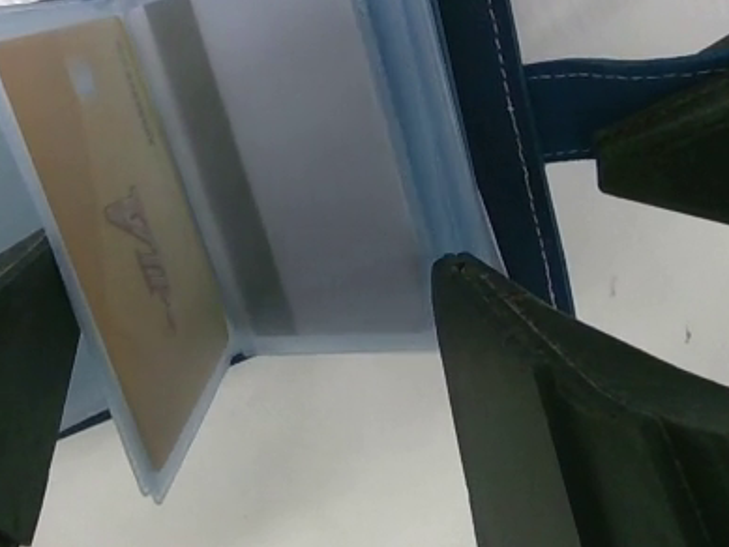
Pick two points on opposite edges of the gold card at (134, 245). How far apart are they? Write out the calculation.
Real span ≈ 8.3 cm
Opposite edges: (53, 30), (195, 405)
Span in the image = √((195 − 53)² + (405 − 30)²) = 401 px
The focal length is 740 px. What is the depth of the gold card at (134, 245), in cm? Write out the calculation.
Depth = focal length × real span ÷ span in the image = 740 × 8.3 ÷ 401 = 15.3 cm
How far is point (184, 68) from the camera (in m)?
0.16
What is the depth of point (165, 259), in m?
0.16
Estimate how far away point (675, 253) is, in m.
0.23
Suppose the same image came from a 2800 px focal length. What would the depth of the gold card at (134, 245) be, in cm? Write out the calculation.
Depth = focal length × real span ÷ span in the image = 2800 × 8.3 ÷ 401 = 58.0 cm
